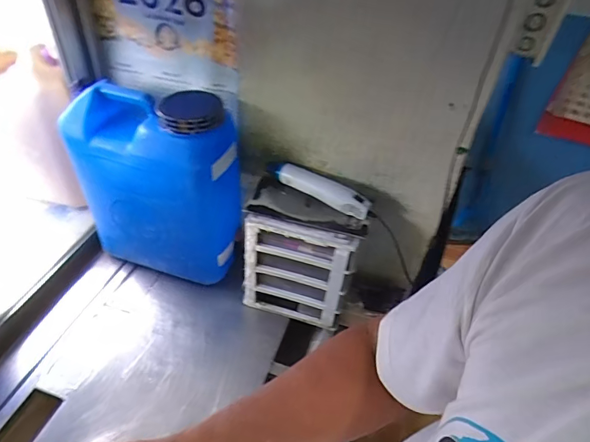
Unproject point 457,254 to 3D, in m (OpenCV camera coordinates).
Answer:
(0.741, 0.151, 1.873)

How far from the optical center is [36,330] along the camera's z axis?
885mm

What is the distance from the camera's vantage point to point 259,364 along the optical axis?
81.7cm

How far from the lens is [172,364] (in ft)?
2.64

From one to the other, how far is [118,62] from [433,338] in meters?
0.82

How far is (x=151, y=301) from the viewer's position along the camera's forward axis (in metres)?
0.92

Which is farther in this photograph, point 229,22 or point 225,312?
point 225,312

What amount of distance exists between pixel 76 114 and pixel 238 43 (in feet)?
1.09

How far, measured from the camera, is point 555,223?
21.8 cm

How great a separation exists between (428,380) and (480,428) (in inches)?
3.41

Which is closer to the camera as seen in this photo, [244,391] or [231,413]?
[231,413]

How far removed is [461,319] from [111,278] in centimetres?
88.8

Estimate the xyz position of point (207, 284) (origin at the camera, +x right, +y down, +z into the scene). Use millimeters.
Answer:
(-200, 145, 943)

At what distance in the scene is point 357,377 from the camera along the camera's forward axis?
1.265ft

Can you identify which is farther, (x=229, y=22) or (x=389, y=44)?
(x=229, y=22)

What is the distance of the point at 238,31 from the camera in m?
0.71

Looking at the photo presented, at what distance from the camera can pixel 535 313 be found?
211mm

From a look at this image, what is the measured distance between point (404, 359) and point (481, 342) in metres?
0.10

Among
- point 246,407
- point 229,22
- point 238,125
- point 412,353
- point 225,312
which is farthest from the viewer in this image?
point 225,312

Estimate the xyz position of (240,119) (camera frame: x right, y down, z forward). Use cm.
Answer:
(-10.6, -19.7, 80.0)

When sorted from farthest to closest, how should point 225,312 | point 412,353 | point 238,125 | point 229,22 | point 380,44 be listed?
point 225,312
point 238,125
point 229,22
point 380,44
point 412,353

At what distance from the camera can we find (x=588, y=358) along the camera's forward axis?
183 millimetres

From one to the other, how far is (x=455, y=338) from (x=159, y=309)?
758mm
